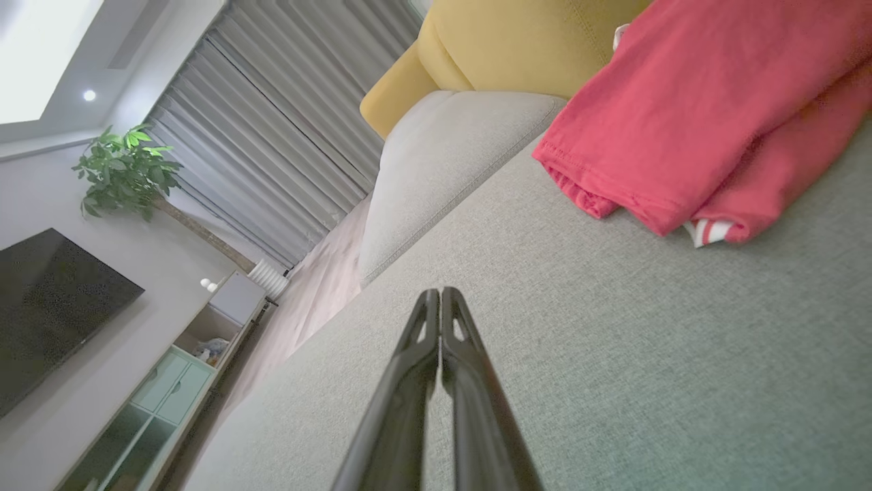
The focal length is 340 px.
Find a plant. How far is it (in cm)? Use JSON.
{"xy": [125, 171], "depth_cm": 260.7}
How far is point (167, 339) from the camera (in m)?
2.378
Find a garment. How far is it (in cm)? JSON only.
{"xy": [687, 116], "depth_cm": 18.4}
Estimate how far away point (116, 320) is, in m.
2.196
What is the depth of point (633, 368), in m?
0.156
